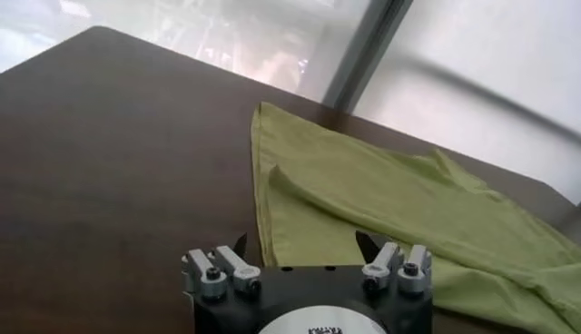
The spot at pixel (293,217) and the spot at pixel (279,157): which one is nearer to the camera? The spot at pixel (293,217)
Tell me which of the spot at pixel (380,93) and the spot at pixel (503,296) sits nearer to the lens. The spot at pixel (503,296)
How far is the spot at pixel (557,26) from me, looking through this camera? Around 774 mm
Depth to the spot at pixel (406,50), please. Around 768 mm
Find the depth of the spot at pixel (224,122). Around 407 mm
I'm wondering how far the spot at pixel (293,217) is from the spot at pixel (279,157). Around 106 mm
